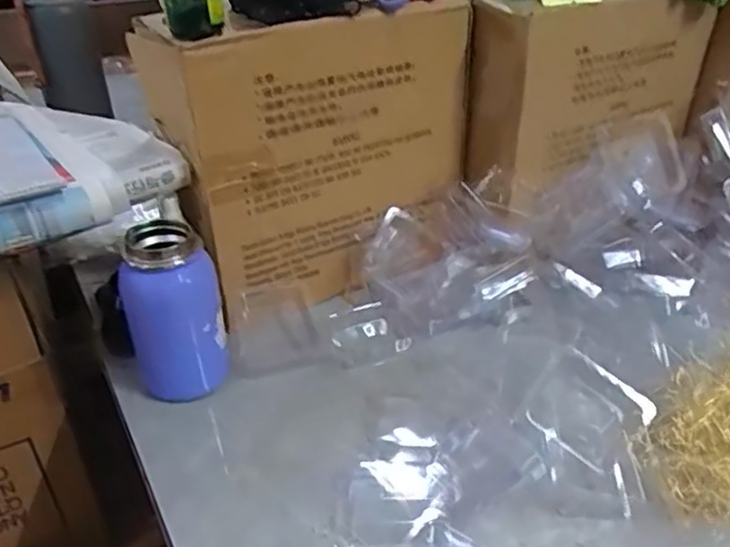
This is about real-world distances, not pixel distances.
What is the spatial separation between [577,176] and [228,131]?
362 millimetres

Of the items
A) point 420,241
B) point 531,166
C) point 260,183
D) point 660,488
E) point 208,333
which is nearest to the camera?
point 660,488

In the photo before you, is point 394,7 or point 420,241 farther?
point 420,241

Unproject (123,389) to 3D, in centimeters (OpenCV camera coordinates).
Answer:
(-21.3, 10.3, 60.7)

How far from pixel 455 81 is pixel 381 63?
92 millimetres

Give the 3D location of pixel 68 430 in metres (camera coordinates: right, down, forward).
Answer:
(-0.420, 0.224, 0.978)

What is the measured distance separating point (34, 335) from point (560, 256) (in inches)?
20.14

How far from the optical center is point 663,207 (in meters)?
0.692

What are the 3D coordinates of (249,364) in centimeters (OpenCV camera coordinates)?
(-10.6, 8.4, 63.0)

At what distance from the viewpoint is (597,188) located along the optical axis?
0.734 meters

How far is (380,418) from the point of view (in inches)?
22.31

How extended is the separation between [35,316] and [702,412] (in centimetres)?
58.2

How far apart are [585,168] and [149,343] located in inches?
18.69

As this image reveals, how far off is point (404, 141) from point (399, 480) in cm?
33.6

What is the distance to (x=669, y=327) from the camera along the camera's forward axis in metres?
0.640

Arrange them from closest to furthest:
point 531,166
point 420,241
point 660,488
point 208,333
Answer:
point 660,488, point 208,333, point 531,166, point 420,241

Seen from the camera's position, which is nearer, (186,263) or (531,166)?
(186,263)

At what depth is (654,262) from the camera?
0.694 metres

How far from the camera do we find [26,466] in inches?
27.73

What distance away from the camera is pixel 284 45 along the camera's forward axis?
1.849 feet

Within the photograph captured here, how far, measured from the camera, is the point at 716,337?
622 millimetres

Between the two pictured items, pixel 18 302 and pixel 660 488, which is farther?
pixel 18 302

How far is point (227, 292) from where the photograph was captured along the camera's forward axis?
0.637 metres
